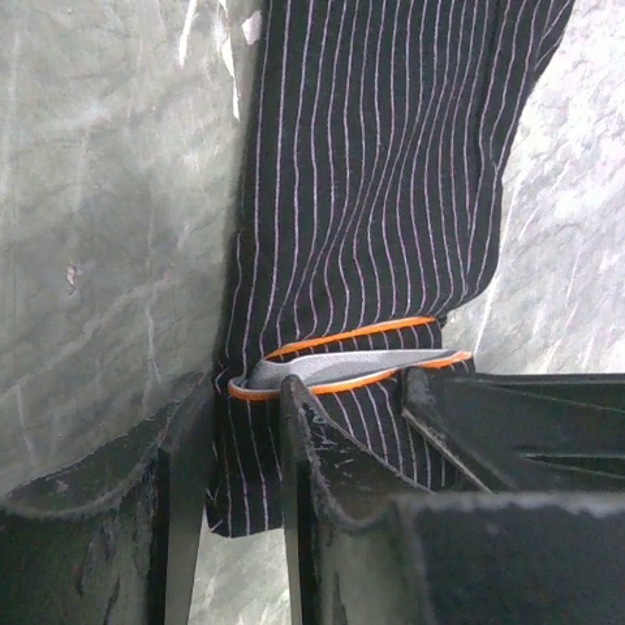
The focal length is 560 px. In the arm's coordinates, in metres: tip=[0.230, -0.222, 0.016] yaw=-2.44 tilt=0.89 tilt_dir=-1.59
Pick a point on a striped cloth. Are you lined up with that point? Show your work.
Striped cloth: pixel (397, 78)
Where the gripper would land if lowered vertically: (238, 380)
Offset right in the picture ≈ 0.052 m
Offset up in the picture ≈ 0.080 m
Picture right, in the arm's axes = (cos(yaw), sin(yaw)) = (cos(-2.44), sin(-2.44)) = (-0.764, -0.645)
Picture up, in the arm's axes = (-sin(yaw), cos(yaw)) = (0.645, -0.764)
Move = offset right × picture right + offset up × picture up = 0.052 × (-0.764, -0.645) + 0.080 × (0.645, -0.764) = (0.012, -0.095) m
Target = tip + move = (0.230, -0.222) + (0.012, -0.095) = (0.242, -0.317) m
Distance to move = √(0.012² + (-0.095)²) = 0.096 m
Lined up (within 0.02 m)? 0.096 ≥ 0.02, so no
